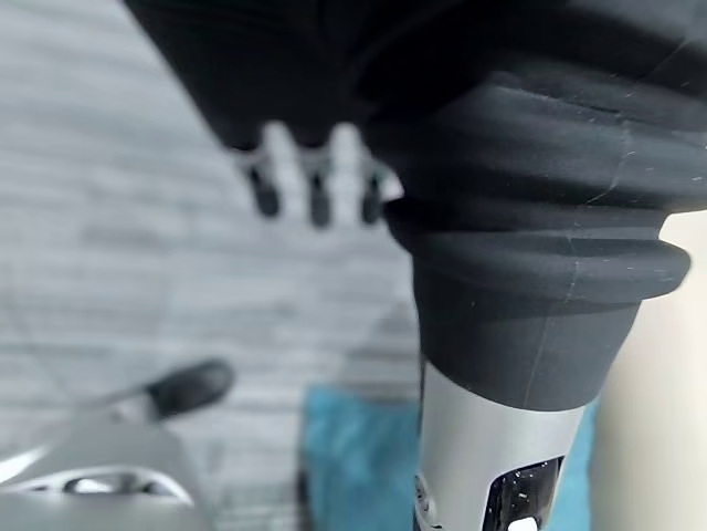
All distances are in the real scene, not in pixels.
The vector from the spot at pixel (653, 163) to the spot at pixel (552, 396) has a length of 5.8 centimeters.
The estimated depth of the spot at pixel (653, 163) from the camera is 6.9 centimeters.
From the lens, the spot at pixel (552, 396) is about 9.0 centimeters away.
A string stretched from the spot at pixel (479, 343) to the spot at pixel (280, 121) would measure 8.0 centimeters.
